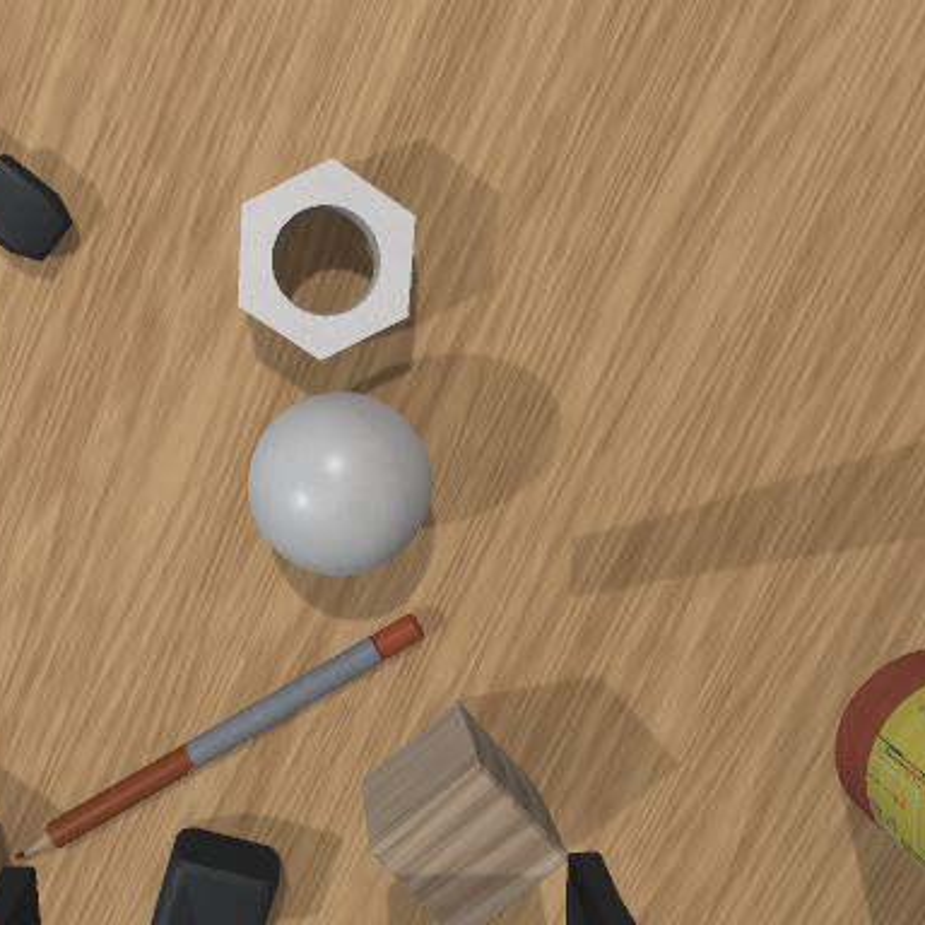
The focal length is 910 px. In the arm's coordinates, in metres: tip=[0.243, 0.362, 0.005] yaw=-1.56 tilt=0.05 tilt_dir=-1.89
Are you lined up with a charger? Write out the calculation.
Charger: at (218, 880)
Spot straight below the gripper: (305, 645)
Error right in the image ≈ -0.025 m
Error up in the image ≈ -0.055 m
Image right, in the arm's axes = (cos(yaw), sin(yaw)) = (cos(-1.56), sin(-1.56)) = (0.011, -1.000)
Image up, in the arm's axes = (-sin(yaw), cos(yaw)) = (1.000, 0.011)
Move = error right × image right + error up × image up = -0.025 × (0.011, -1.000) + (-0.055) × (1.000, 0.011) = (-0.055, 0.024) m
New position = tip + move = (0.243, 0.362) + (-0.055, 0.024) = (0.188, 0.386) m
Length of the move = √((-0.055)² + 0.024²) = 0.060 m
Lined up (within 0.02 m)? 0.060 ≥ 0.02, so no
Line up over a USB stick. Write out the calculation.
USB stick: at (1, 196)
Spot straight below the gripper: (305, 645)
Error right in the image ≈ -0.065 m
Error up in the image ≈ 0.116 m
Image right, in the arm's axes = (cos(yaw), sin(yaw)) = (cos(-1.56), sin(-1.56)) = (0.011, -1.000)
Image up, in the arm's axes = (-sin(yaw), cos(yaw)) = (1.000, 0.011)
Move = error right × image right + error up × image up = -0.065 × (0.011, -1.000) + 0.116 × (1.000, 0.011) = (0.115, 0.066) m
New position = tip + move = (0.243, 0.362) + (0.115, 0.066) = (0.358, 0.428) m
Length of the move = √(0.115² + 0.066²) = 0.133 m
Lined up before the move (within 0.02 m)? 0.133 ≥ 0.02, so no
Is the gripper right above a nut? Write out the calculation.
Nut: at (343, 196)
Spot straight below the gripper: (305, 645)
Error right in the image ≈ 0.013 m
Error up in the image ≈ 0.113 m
Image right, in the arm's axes = (cos(yaw), sin(yaw)) = (cos(-1.56), sin(-1.56)) = (0.011, -1.000)
Image up, in the arm's axes = (-sin(yaw), cos(yaw)) = (1.000, 0.011)
Move = error right × image right + error up × image up = 0.013 × (0.011, -1.000) + 0.113 × (1.000, 0.011) = (0.113, -0.012) m
New position = tip + move = (0.243, 0.362) + (0.113, -0.012) = (0.356, 0.350) m
Length of the move = √(0.113² + (-0.012)²) = 0.114 m
Lined up (within 0.02 m)? 0.114 ≥ 0.02, so no
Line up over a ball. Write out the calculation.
Ball: at (340, 482)
Spot straight below the gripper: (305, 645)
Error right in the image ≈ 0.010 m
Error up in the image ≈ 0.053 m
Image right, in the arm's axes = (cos(yaw), sin(yaw)) = (cos(-1.56), sin(-1.56)) = (0.011, -1.000)
Image up, in the arm's axes = (-sin(yaw), cos(yaw)) = (1.000, 0.011)
Move = error right × image right + error up × image up = 0.010 × (0.011, -1.000) + 0.053 × (1.000, 0.011) = (0.053, -0.009) m
New position = tip + move = (0.243, 0.362) + (0.053, -0.009) = (0.296, 0.353) m
Length of the move = √(0.053² + (-0.009)²) = 0.054 m
Lined up before the move (within 0.02 m)? 0.054 ≥ 0.02, so no
